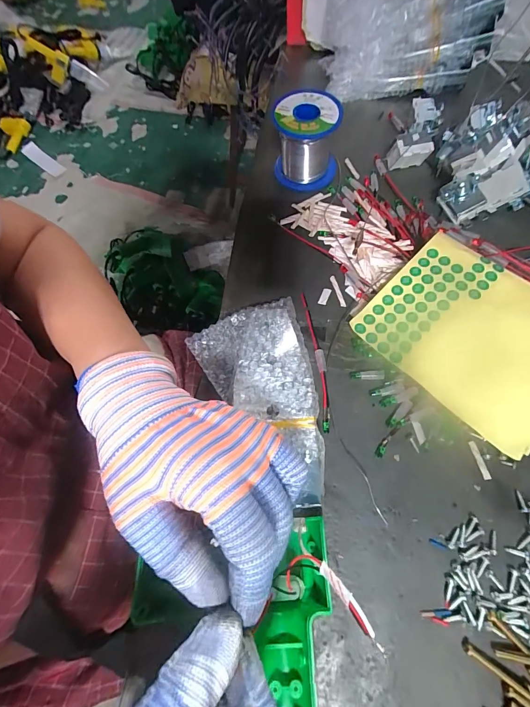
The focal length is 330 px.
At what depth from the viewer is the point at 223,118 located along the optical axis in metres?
1.567

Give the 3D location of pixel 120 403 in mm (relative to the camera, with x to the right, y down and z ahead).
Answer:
(-77, 26, 185)

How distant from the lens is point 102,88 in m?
1.658

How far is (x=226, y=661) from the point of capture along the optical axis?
0.144 m

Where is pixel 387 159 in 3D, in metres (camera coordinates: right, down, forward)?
(0.130, -0.206, 0.337)

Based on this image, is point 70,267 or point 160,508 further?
point 70,267

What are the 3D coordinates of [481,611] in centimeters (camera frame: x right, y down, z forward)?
(13.9, 16.4, 21.7)

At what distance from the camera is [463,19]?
1.043ft

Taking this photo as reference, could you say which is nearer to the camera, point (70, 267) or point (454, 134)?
point (70, 267)

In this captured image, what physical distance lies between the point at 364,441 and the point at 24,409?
0.774 feet

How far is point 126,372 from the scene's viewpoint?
196 millimetres

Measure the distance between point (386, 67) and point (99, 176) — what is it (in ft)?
4.768

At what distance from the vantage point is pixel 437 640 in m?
0.217

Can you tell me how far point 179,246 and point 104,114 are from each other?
4.264ft

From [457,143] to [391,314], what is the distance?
189 mm

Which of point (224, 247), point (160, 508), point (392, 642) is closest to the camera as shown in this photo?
point (160, 508)

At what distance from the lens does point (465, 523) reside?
23.4 centimetres

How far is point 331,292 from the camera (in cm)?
30.0

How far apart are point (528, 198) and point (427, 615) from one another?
36.4 cm

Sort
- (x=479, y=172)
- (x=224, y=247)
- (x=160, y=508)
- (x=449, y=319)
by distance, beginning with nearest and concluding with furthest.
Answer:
1. (x=160, y=508)
2. (x=449, y=319)
3. (x=479, y=172)
4. (x=224, y=247)

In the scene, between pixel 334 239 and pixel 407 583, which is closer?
pixel 407 583

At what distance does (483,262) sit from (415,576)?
0.248m

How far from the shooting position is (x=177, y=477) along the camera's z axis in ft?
0.519
